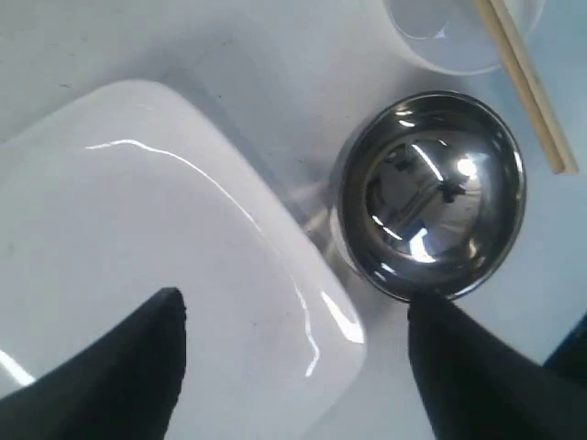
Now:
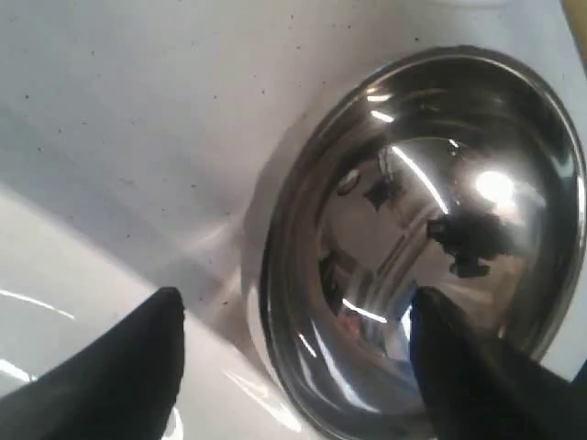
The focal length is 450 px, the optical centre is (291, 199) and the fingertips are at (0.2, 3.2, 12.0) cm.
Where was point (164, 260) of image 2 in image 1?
[285, 198]
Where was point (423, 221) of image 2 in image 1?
[429, 185]
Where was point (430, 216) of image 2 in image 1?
[433, 184]
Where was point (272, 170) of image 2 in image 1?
[343, 154]
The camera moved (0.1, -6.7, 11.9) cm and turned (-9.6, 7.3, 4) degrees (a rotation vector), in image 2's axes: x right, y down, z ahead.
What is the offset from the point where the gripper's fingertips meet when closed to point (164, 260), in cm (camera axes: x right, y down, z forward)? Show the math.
Match in image 1: (285, 198)
Lens distortion: small
Without the rotation = (285, 198) rotated by (9.6, -7.3, -4) degrees = (224, 124)
Shift in y = 124 - 260 = -136 px
Pixels from centre = 124 - 199 = -75 px
Depth = (focal length * move down - pixels from centre * move ahead) / shift = (450 * (-6.7) - (-75) * 11.9) / (-136) = (-3015 - (-892.5)) / (-136) = -2122.5 / (-136) = 15.6 cm
Right of the camera = (x - centre x) * depth / focal length = (164 - 291) * 15.6 / 450 = -4.4 cm
Down from the camera = (y - centre y) * depth / focal length = (260 - 199) * 15.6 / 450 = 2.1 cm
Offset = (right, down, depth) - fingertips = (-4.4, 2.1, 15.6) - (0.2, 3.2, 12.0) = (-4.6, -1.1, 3.6) cm
Between the fingers? no
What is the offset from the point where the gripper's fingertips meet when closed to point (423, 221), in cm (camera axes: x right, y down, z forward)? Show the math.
Match in image 1: (429, 185)
Lens distortion: small
Without the rotation = (429, 185) rotated by (9.6, -7.3, -4) degrees = (367, 102)
Shift in y = 102 - 221 = -119 px
Pixels from centre = 102 - 199 = -97 px
Depth = (focal length * move down - pixels from centre * move ahead) / shift = (450 * (-6.7) - (-97) * 11.9) / (-119) = (-3015 - (-1154.3)) / (-119) = -1860.7 / (-119) = 15.6 cm
Right of the camera = (x - centre x) * depth / focal length = (423 - 291) * 15.6 / 450 = 4.6 cm
Down from the camera = (y - centre y) * depth / focal length = (221 - 199) * 15.6 / 450 = 0.8 cm
Offset = (right, down, depth) - fingertips = (4.6, 0.8, 15.6) - (0.2, 3.2, 12.0) = (4.4, -2.4, 3.6) cm
Between the fingers? no
